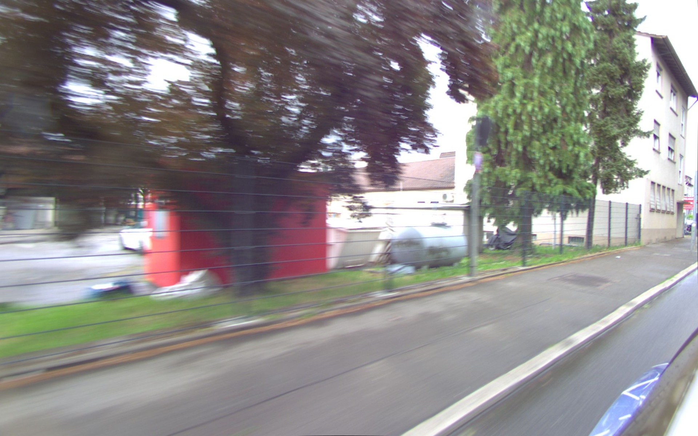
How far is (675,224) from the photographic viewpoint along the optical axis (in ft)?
71.9

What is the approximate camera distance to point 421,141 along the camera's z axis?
8.27 metres

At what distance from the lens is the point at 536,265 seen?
30.1 ft

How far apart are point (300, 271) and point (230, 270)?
125 inches

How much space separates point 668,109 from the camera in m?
19.5

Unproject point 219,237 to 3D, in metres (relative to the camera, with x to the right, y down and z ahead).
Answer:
(-2.21, 0.40, 6.39)

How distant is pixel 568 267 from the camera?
9.17m

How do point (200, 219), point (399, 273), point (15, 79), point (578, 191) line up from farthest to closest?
point (578, 191), point (399, 273), point (200, 219), point (15, 79)

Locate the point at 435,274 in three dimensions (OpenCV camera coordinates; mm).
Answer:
(2313, 1496, 9171)

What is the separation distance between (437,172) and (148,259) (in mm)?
24174

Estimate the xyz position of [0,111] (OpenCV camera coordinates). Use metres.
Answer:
(-3.43, -0.98, 3.59)

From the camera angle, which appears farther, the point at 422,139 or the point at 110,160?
the point at 422,139

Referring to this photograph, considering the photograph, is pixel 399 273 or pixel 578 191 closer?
pixel 399 273

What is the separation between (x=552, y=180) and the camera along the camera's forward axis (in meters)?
12.0

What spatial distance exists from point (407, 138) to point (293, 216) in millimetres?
3220

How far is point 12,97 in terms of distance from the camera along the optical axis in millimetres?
3699

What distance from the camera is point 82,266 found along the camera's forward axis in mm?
10913

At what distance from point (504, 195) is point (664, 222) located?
1307cm

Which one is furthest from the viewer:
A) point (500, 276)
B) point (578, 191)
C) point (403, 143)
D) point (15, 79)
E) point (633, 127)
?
point (633, 127)

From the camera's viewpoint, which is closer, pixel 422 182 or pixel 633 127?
pixel 633 127

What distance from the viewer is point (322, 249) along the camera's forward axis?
32.1 ft

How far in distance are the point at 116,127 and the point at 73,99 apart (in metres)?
1.26

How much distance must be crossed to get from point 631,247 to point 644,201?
3.81 meters
